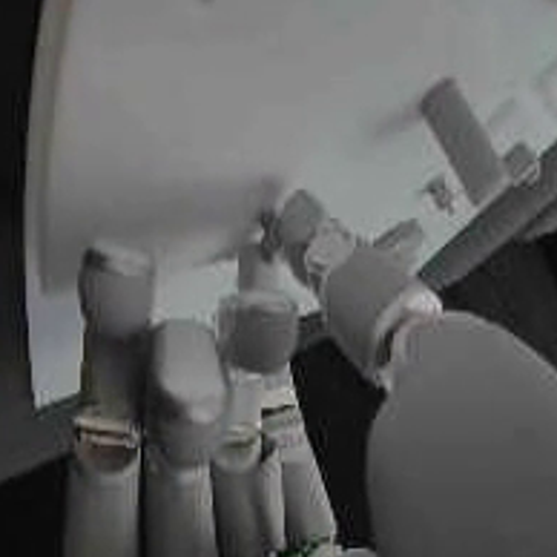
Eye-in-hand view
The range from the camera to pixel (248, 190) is 13 cm.
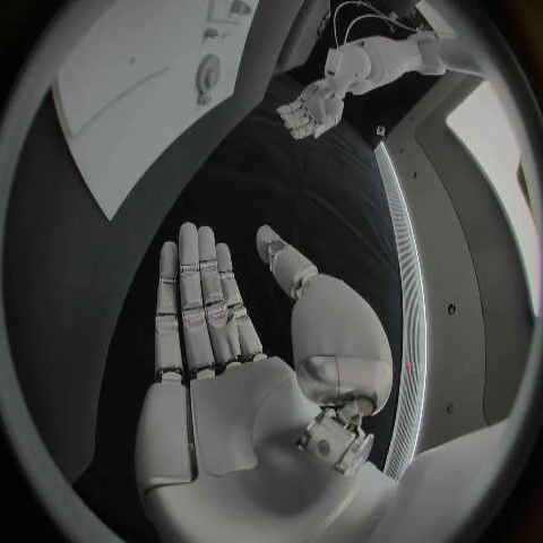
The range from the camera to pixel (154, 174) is 19 cm.
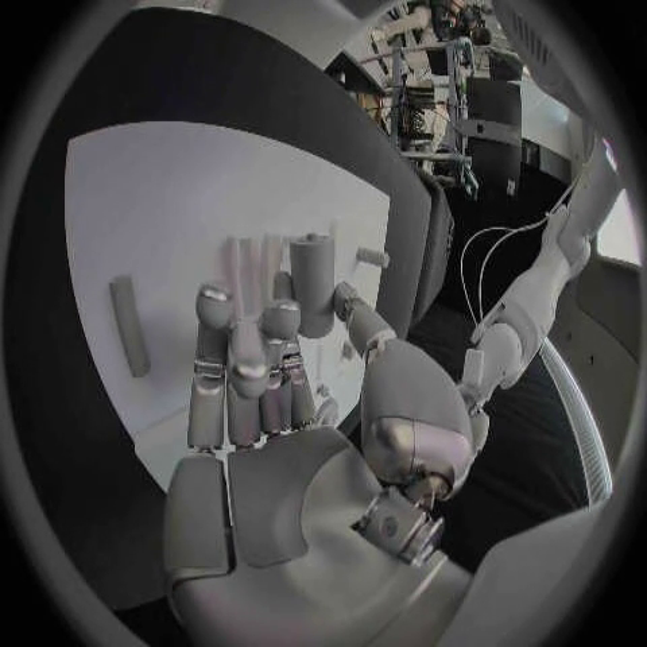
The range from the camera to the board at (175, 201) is 8 cm.
